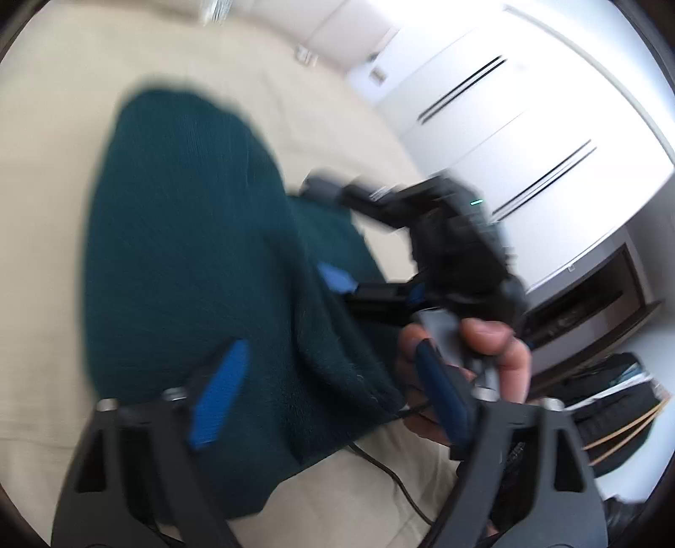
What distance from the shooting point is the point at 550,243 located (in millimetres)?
1217

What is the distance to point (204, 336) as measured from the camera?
0.137 metres

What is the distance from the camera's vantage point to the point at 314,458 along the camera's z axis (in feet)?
0.470

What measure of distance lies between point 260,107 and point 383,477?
547 millimetres

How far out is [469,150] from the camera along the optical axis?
4.991 feet

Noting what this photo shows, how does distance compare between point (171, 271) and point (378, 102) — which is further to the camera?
point (378, 102)

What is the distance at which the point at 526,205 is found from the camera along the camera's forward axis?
130.6cm

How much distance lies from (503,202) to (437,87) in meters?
1.080

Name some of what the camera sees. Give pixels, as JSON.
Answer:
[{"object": "dark bag", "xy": [611, 400]}, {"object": "dark green knit garment", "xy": [190, 235]}, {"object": "black cable", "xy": [390, 472]}, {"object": "beige bed", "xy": [55, 126]}]

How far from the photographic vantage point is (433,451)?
22.6 cm

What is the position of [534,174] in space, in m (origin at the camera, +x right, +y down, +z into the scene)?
(1.349, -0.659, 1.235)

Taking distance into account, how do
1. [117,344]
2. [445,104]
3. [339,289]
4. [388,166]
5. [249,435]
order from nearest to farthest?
[117,344] < [249,435] < [339,289] < [388,166] < [445,104]

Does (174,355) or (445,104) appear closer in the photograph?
(174,355)

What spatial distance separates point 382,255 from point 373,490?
313 mm

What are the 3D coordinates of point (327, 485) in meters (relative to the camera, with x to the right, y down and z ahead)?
(-0.002, 0.148, 0.138)

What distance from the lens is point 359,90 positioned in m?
1.805

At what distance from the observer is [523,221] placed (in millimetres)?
1334

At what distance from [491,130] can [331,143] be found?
5.337 feet
